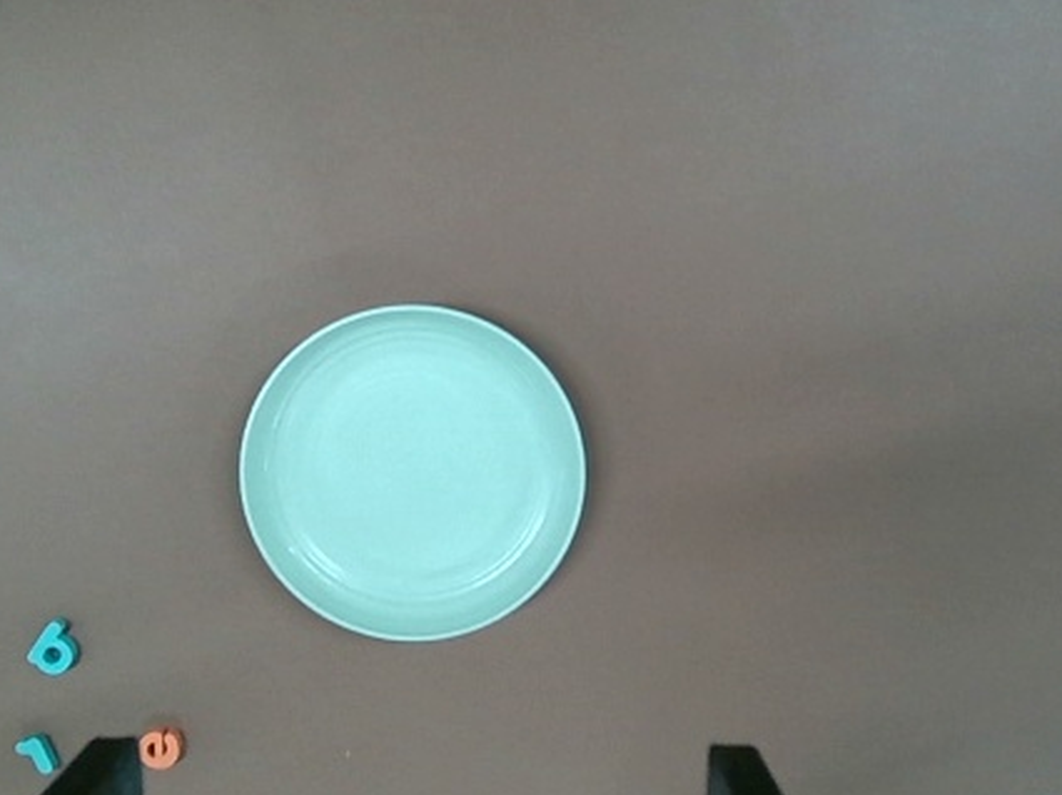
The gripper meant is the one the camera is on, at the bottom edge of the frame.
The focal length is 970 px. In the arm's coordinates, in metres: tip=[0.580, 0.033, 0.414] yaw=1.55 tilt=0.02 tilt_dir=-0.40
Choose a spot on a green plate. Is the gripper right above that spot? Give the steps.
Green plate: pixel (412, 474)
Going straight down, the gripper lands at: (477, 422)
Error right in the image ≈ -0.039 m
Error up in the image ≈ -0.032 m
Image right, in the arm's axes = (cos(yaw), sin(yaw)) = (cos(1.55), sin(1.55)) = (0.021, 1.000)
Image up, in the arm's axes = (-sin(yaw), cos(yaw)) = (-1.000, 0.021)
Move = error right · image right + error up · image up = -0.039 · (0.021, 1.000) + (-0.032) · (-1.000, 0.021) = (0.031, -0.040) m
Goal = tip + move = (0.580, 0.033) + (0.031, -0.040) = (0.611, -0.007) m
Distance to move = √(0.031² + (-0.040)²) = 0.051 m
Lined up (within 0.02 m)? 0.051 ≥ 0.02, so no
